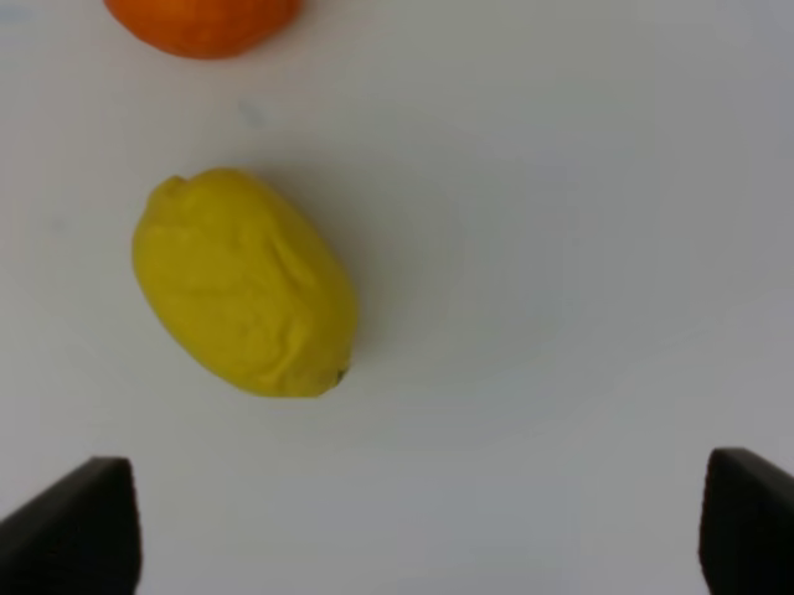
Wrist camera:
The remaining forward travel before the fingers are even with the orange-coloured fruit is 15.1 cm.
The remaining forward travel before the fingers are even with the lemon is 11.4 cm.
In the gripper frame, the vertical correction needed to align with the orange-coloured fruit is 6.3 cm up.
